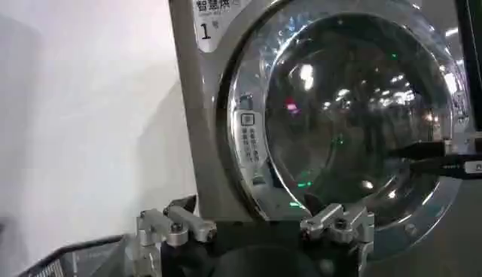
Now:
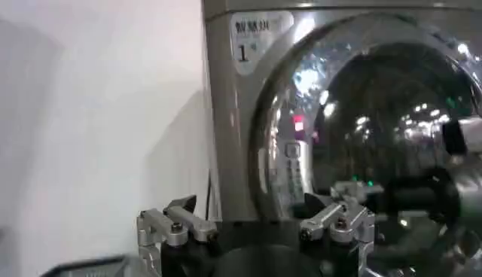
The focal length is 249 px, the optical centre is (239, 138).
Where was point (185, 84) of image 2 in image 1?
[169, 68]
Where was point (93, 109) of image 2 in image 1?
[80, 98]
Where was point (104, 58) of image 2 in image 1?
[86, 47]
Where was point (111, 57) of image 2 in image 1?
[93, 45]
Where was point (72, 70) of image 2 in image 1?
[56, 61]
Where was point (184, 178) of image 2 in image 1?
[174, 160]
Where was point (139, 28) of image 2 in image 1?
[119, 14]
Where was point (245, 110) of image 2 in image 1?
[211, 85]
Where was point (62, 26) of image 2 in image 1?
[41, 17]
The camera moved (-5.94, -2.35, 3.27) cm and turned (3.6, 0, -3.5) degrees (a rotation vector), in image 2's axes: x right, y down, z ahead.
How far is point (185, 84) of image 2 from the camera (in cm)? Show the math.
In image 1: (169, 68)
Lens distortion: small
Without the rotation = (169, 68) rotated by (-3.6, 0, 3.5) degrees = (174, 81)
Parallax in x = 174 − 185 = -11 px
Pixels from centre = 174 − 239 = -65 px
Depth = (focal length × move right − pixels from centre × move ahead) / parallax = (249 × (-5.94) − (-65) × 3.27) / (-11) = (-1479.06 − (-212.55)) / (-11) = -1266.51 / (-11) = 115.1 cm
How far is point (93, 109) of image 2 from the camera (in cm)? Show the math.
In image 1: (80, 98)
Lens distortion: small
Without the rotation = (80, 98) rotated by (-3.6, 0, 3.5) degrees = (84, 104)
Parallax in x = 84 − 93 = -9 px, too small to triangulate
Depth ≈ 108.6 cm
